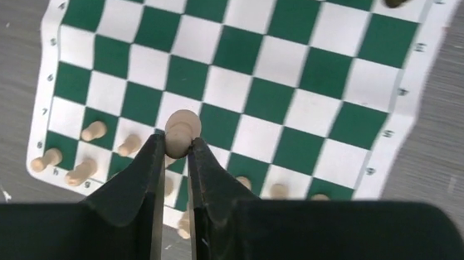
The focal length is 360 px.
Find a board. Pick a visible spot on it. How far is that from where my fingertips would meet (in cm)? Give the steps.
Where the fingertips would meet: at (175, 141), depth ~ 14.9 cm
Board: at (295, 62), depth ~ 30.1 cm
Forward = object depth - fingertip depth = 30.1 - 14.9 = 15.2 cm
Right of the fingertips ~ 9.8 cm
Down from the fingertips ~ -4.8 cm
Total distance = sqrt(forward**2 + right**2 + down**2) = sqrt(15.2**2 + 9.8**2 + (-4.8)**2) = 18.7 cm
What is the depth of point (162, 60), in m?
0.328
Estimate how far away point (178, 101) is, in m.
0.332
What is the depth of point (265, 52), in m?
0.305
